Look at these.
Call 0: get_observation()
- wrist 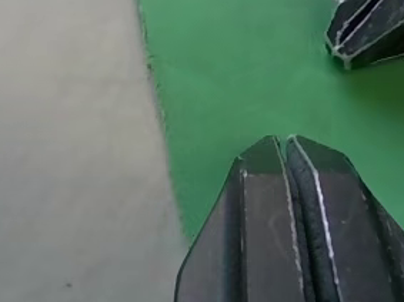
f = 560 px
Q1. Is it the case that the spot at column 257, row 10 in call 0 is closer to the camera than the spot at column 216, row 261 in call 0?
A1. Nope.

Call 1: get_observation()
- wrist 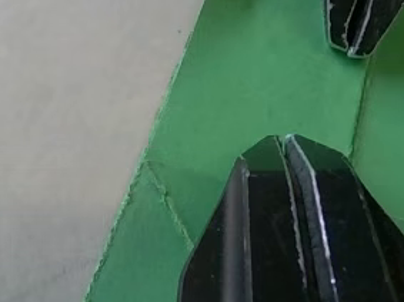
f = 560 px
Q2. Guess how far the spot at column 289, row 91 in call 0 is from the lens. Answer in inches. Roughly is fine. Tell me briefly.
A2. Roughly 4 inches from the viewpoint.

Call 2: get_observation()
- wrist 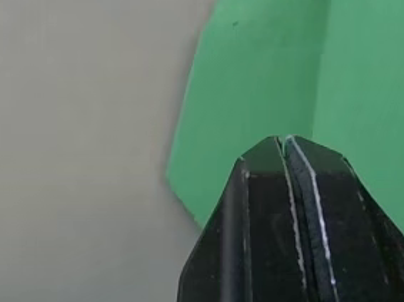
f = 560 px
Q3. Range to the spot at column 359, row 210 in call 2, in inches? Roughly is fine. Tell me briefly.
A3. The depth is 3 inches.

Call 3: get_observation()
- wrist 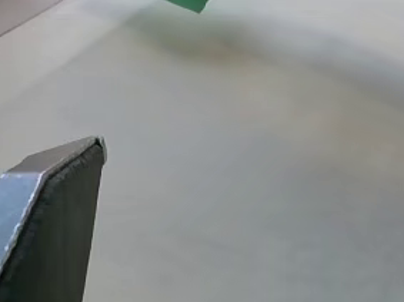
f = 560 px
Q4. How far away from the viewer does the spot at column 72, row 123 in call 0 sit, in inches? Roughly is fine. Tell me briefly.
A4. It's 4 inches away.

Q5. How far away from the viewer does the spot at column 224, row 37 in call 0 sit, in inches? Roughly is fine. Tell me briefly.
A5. Close to 4 inches.

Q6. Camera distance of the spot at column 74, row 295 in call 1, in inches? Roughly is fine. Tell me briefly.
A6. Maybe 4 inches.

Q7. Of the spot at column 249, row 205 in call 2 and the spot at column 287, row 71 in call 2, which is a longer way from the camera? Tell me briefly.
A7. The spot at column 287, row 71 in call 2.

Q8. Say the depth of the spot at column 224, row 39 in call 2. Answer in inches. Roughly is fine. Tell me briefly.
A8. Close to 6 inches.

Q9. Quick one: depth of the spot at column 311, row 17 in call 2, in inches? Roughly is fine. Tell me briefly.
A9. I'd estimate 6 inches.

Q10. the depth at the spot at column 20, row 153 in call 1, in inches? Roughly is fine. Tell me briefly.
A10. Somewhere near 4 inches.

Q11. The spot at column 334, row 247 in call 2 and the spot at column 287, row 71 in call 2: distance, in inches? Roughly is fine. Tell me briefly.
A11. My estimate is 4 inches.

